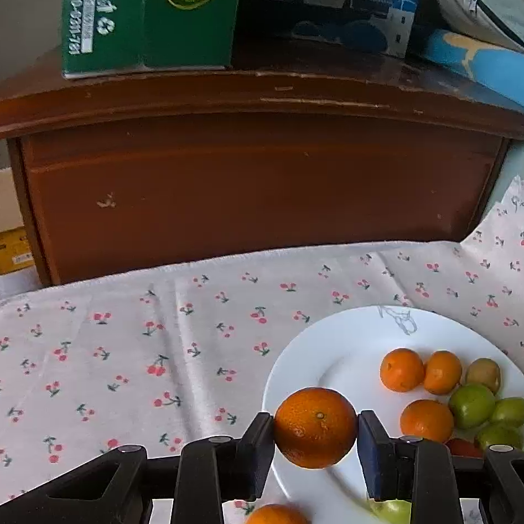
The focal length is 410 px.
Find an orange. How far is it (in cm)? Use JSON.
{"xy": [316, 425], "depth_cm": 14.3}
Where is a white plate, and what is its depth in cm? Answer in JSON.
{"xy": [338, 353], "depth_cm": 28.8}
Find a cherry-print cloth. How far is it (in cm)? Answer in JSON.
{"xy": [18, 390], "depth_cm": 22.5}
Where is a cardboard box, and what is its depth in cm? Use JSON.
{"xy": [141, 3], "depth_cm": 17.4}
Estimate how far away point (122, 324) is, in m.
0.28
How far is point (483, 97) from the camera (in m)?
0.33
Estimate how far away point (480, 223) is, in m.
0.44
